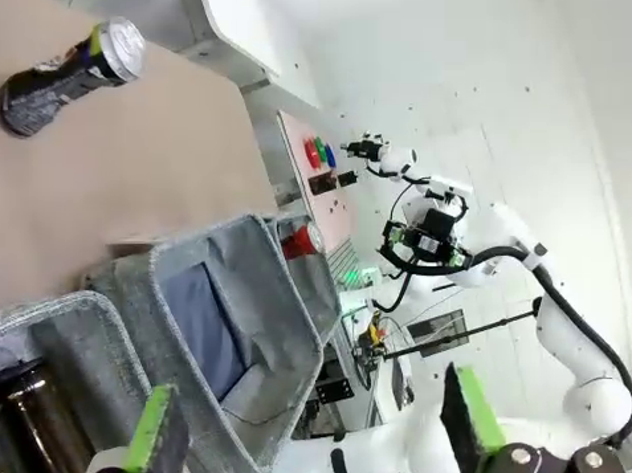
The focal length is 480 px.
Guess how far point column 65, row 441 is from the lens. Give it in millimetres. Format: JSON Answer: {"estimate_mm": 255}
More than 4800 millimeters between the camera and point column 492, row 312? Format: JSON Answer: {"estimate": false}
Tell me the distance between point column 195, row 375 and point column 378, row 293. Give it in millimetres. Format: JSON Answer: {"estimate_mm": 1644}
